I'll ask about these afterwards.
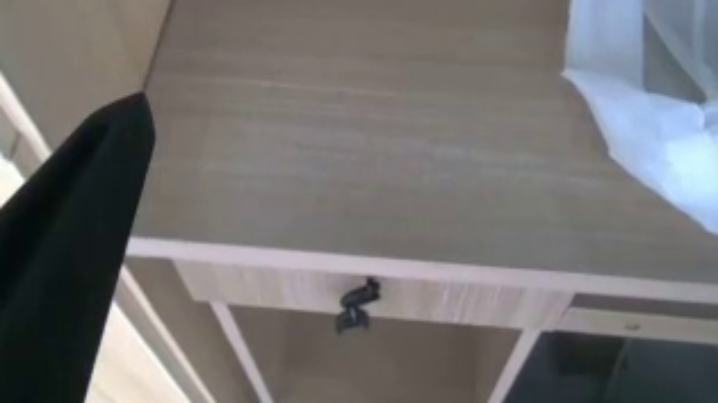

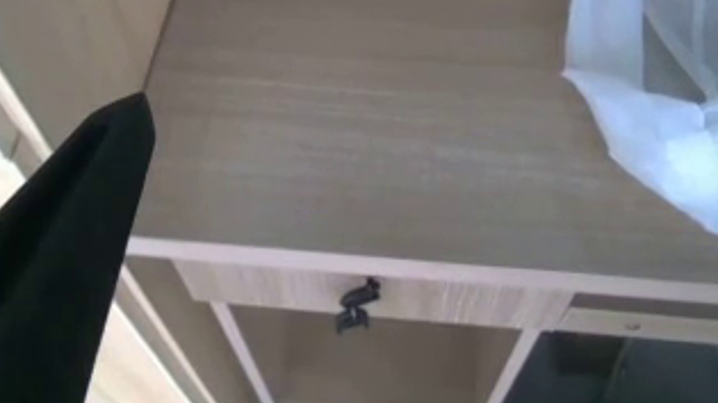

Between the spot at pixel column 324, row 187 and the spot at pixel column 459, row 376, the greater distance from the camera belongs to the spot at pixel column 459, row 376.
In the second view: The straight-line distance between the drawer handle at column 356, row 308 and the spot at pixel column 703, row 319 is 0.26 m.
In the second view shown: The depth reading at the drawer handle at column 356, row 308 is 0.52 m.
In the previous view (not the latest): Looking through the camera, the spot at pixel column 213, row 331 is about 0.78 m away.
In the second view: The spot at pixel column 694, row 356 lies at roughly 1.16 m from the camera.
